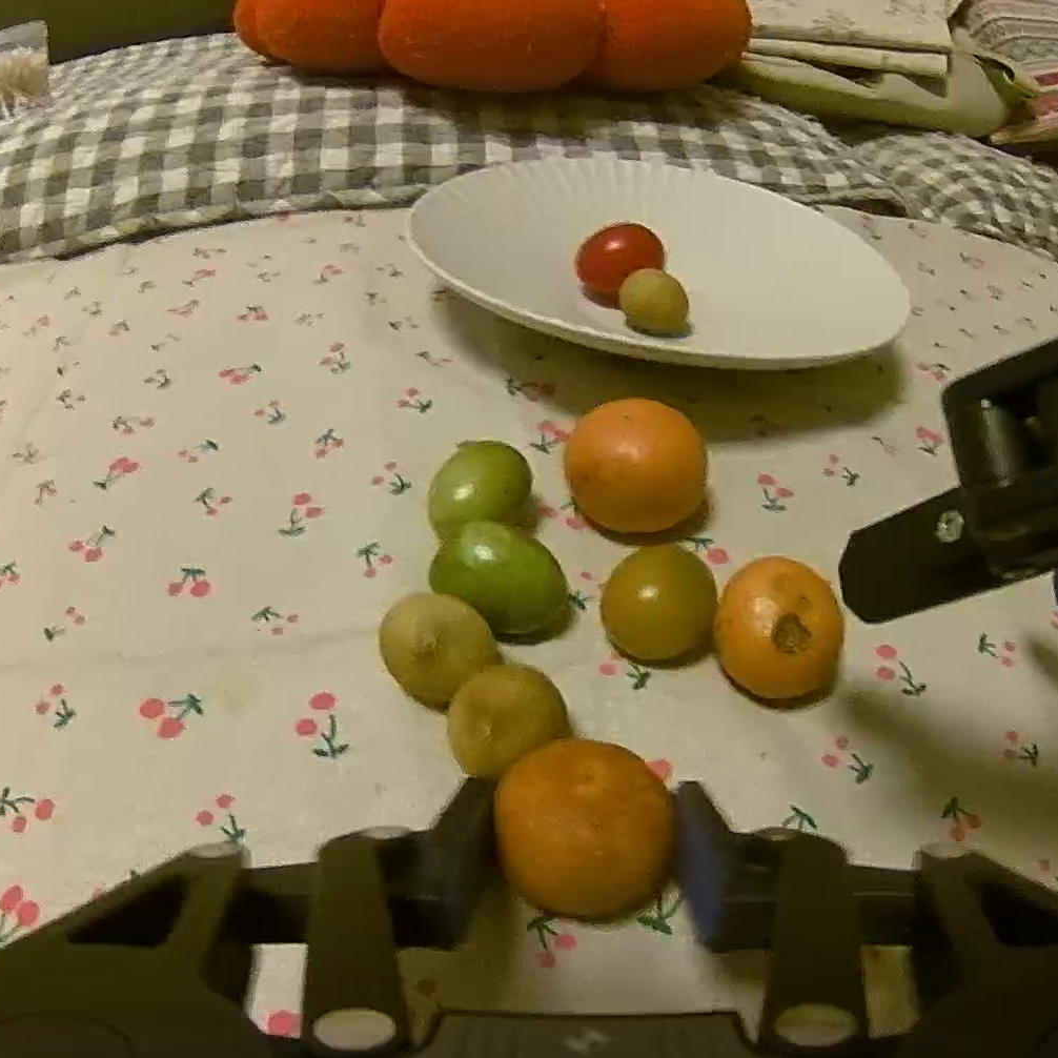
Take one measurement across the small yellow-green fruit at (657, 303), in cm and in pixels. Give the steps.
Real size ≈ 2.9 cm
Endpoints: (616, 305), (689, 302)
Size in the image = sqrt((689 - 616)^2 + (305 - 302)^2) = 73 px
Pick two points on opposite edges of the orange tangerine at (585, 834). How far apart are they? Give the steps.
Real size ≈ 3.4 cm
Endpoints: (585, 739), (585, 921)
Size in the image = 921 - 739 = 182 px
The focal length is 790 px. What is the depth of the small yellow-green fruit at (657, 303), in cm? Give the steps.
Depth = focal length * real size / size in the image = 790 * 2.9 / 73 = 31.4 cm
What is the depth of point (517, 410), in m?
0.26
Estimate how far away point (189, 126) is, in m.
0.34
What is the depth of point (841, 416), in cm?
28.3
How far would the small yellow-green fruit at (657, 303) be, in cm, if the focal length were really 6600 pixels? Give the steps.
Depth = focal length * real size / size in the image = 6600 * 2.9 / 73 = 262.2 cm
